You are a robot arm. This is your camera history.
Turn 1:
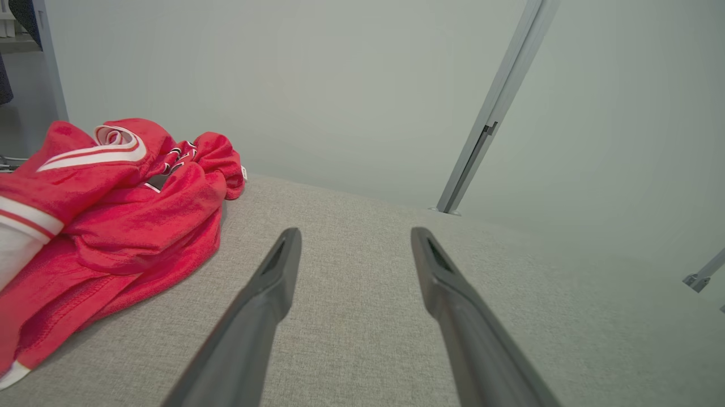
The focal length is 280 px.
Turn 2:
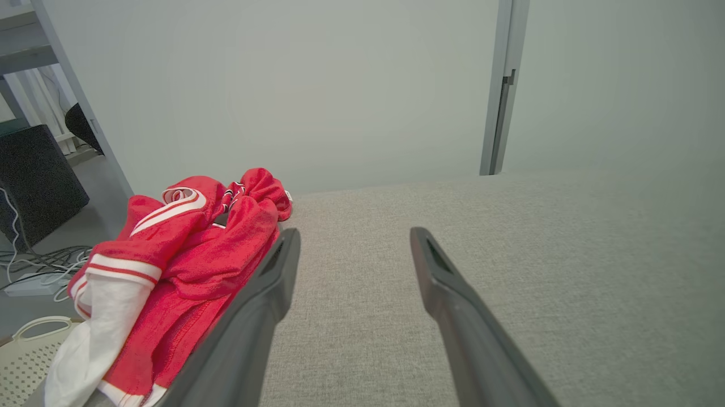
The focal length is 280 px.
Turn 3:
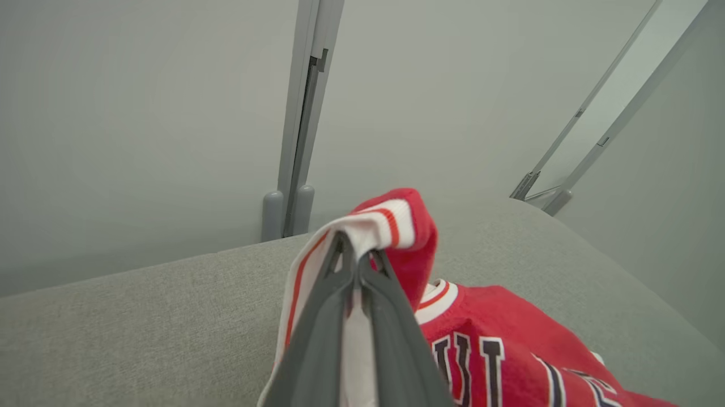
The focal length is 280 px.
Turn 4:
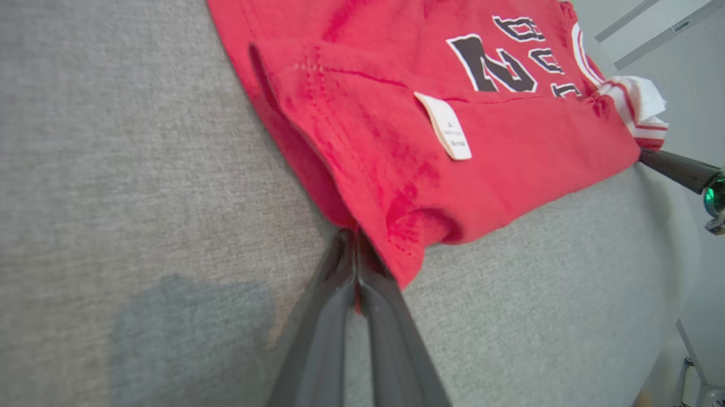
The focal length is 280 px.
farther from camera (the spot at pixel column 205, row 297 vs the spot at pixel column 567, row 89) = the spot at pixel column 567, row 89
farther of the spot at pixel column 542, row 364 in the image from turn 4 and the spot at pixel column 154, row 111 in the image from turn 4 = the spot at pixel column 542, row 364 in the image from turn 4
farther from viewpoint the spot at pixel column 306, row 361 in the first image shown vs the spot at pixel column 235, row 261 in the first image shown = the spot at pixel column 235, row 261 in the first image shown
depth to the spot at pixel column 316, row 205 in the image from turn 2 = 43.1 centimeters
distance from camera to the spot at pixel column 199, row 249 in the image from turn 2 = 26.2 centimeters
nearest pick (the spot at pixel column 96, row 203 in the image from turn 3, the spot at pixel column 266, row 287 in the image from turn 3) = the spot at pixel column 266, row 287 in the image from turn 3
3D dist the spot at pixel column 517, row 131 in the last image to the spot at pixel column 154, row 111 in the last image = 17.3 centimeters
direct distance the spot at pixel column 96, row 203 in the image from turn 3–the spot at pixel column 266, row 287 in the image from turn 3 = 35.2 centimeters
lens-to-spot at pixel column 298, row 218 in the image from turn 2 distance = 39.5 centimeters
